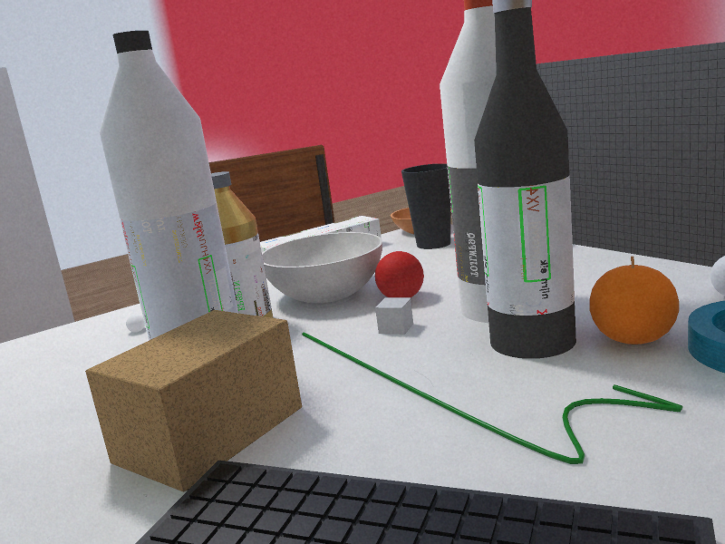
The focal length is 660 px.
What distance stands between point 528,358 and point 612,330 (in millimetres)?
72

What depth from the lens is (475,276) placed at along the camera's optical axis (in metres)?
0.652

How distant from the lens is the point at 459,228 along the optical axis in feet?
2.140

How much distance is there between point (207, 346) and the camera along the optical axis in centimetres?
48.2

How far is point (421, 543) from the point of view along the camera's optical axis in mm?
341

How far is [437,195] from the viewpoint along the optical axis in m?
0.924

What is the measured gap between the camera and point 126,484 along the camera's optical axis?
1.515 feet

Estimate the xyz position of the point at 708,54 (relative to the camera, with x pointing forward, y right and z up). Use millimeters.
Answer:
(950, 496, 312)

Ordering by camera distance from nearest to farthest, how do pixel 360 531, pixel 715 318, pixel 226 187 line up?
1. pixel 360 531
2. pixel 715 318
3. pixel 226 187

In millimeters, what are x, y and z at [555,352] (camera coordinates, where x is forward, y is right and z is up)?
(568, 166, -69)

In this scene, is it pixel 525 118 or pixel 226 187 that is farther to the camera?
pixel 226 187

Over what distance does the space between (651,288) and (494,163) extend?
0.536 feet

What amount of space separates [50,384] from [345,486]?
0.389 meters

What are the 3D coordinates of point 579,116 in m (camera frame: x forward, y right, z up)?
(1.160, 0.381, 0.273)

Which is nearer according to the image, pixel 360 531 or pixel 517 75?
pixel 360 531

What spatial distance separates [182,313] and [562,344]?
1.105 feet

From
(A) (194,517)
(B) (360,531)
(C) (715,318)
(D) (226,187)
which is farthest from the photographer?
(D) (226,187)

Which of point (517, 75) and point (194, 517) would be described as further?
point (517, 75)

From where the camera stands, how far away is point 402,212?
1.094 meters

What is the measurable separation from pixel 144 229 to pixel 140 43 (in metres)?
0.158

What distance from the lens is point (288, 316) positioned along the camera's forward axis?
75.3cm

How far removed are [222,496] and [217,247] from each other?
10.48 inches

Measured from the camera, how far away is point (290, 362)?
1.712 feet
